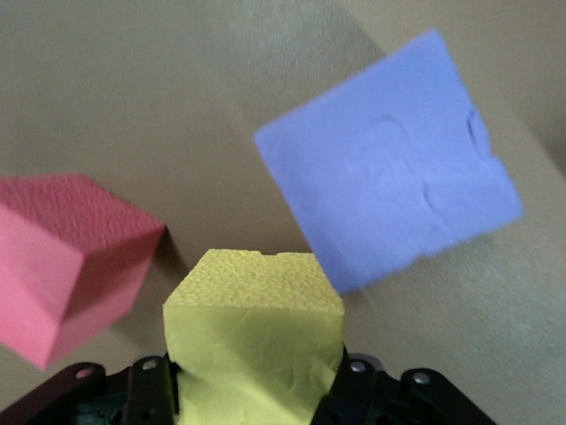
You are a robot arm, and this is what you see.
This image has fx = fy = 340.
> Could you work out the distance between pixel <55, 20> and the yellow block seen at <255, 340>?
19.0 centimetres
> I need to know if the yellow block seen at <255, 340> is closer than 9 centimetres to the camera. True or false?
false
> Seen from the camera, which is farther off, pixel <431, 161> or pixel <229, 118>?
pixel <229, 118>
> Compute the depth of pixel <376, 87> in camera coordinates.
9.9 centimetres
